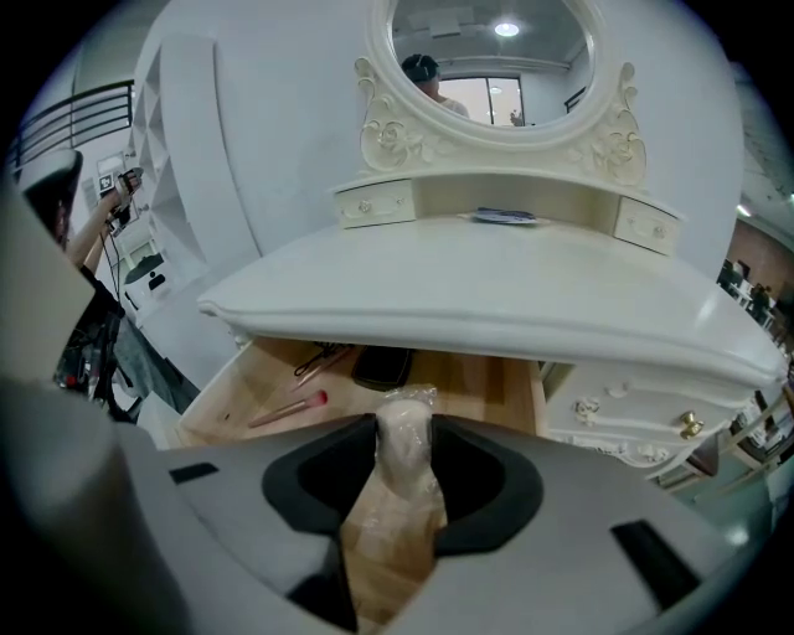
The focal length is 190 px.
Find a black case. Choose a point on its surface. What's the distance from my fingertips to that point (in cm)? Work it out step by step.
Where the fingertips would meet: pixel (387, 411), depth ≈ 10.7 cm
Black case: pixel (382, 366), depth ≈ 23.7 cm
Forward = object depth - fingertip depth = 23.7 - 10.7 = 13.0 cm
Right of the fingertips ≈ -1.4 cm
Down from the fingertips ≈ 0.2 cm
Straight-line distance = sqrt(forward^2 + right^2 + down^2) = sqrt(13.0^2 + (-1.4)^2 + 0.2^2) = 13.1 cm
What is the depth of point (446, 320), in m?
0.099
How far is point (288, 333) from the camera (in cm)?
13.1
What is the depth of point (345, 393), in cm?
22.5
